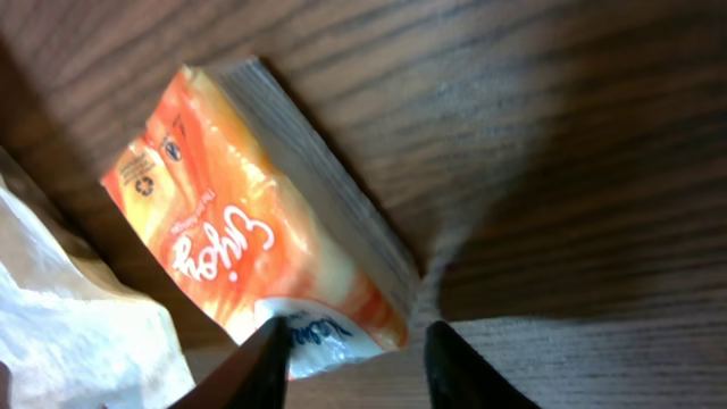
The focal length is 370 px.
TCP lateral offset to the orange Kleenex pack ... left: 2 cm
gripper-frame vertical shift to the orange Kleenex pack ... up: 3 cm
